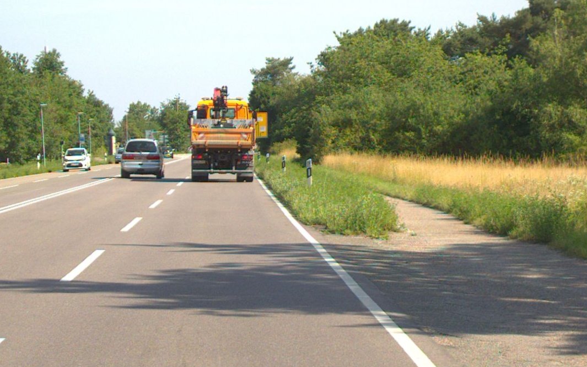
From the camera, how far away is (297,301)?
18.3 meters

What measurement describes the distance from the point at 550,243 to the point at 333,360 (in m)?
16.5

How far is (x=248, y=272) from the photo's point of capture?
72.5 feet

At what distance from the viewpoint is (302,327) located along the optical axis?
15.6 meters

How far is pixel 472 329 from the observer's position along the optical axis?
1599 centimetres

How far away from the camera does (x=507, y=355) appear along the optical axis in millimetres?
14073

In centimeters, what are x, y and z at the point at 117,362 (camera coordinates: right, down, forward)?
(-122, 124, 1306)

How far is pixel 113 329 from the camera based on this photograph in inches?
604

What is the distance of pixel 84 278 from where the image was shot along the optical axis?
815 inches

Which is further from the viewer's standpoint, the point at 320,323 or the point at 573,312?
the point at 573,312

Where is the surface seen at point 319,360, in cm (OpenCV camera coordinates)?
(19, 123, 1326)

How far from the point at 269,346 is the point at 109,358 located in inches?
58.2

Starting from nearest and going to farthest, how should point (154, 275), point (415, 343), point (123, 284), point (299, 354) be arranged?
point (299, 354), point (415, 343), point (123, 284), point (154, 275)

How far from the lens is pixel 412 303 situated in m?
18.3

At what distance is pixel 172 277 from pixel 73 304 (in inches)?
139

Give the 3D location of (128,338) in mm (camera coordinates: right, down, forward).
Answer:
(-1292, 1207, 14775)

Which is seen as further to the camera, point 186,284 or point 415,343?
point 186,284

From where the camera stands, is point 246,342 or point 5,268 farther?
point 5,268

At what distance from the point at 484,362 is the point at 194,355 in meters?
2.08

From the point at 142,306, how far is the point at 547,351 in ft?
14.6

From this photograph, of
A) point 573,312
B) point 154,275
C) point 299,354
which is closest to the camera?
point 299,354

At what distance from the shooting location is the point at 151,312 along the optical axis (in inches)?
666

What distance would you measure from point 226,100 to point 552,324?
62.7m
